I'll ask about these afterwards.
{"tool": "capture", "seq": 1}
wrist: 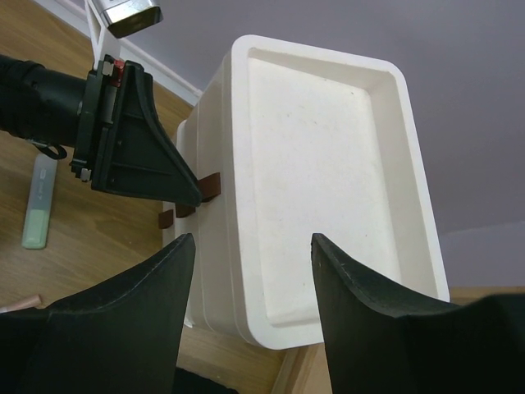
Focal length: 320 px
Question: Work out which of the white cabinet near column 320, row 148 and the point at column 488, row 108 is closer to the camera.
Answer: the white cabinet near column 320, row 148

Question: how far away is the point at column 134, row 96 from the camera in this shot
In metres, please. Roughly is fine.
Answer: 0.24 m

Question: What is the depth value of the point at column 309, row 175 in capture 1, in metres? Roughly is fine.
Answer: 0.30 m

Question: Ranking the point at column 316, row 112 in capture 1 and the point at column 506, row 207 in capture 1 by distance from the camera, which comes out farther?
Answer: the point at column 506, row 207 in capture 1

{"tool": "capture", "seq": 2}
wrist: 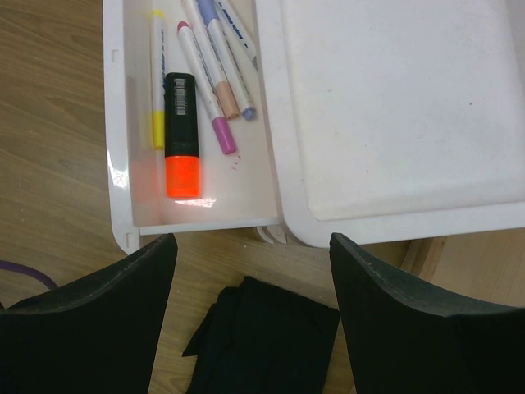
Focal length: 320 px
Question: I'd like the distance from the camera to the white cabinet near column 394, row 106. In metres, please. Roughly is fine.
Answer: 0.21 m

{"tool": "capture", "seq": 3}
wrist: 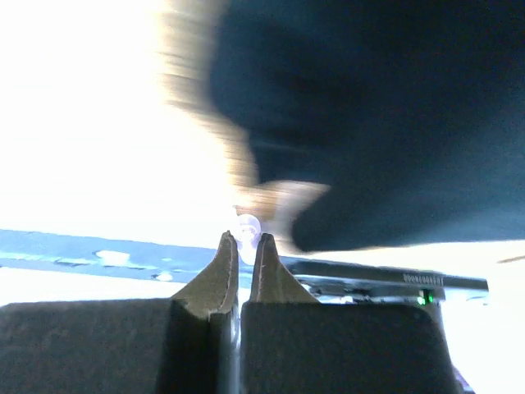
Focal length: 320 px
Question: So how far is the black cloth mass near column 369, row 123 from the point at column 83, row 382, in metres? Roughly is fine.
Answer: 0.07 m

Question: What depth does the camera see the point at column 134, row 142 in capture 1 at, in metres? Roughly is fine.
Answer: 0.25 m

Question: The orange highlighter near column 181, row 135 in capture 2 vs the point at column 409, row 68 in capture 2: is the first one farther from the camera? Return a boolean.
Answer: true

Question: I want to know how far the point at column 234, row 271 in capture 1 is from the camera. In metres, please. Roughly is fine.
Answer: 0.25 m

